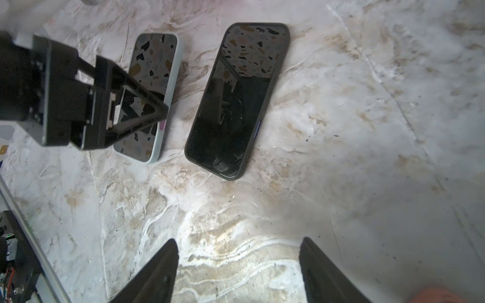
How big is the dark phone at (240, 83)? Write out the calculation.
Real span ≈ 14.9 cm
Opposite edges: (210, 171), (262, 23)
Apparent span = √((262 - 210)² + (171 - 23)²) = 157 px
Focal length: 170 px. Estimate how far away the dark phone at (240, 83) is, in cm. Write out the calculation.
Depth = focal length × real span / apparent span = 170 × 14.9 / 157 = 16.1 cm
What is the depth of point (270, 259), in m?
0.14
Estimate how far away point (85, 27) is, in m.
0.36
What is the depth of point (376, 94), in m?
0.13
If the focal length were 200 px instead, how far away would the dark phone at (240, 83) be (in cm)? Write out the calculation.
Depth = focal length × real span / apparent span = 200 × 14.9 / 157 = 19.0 cm
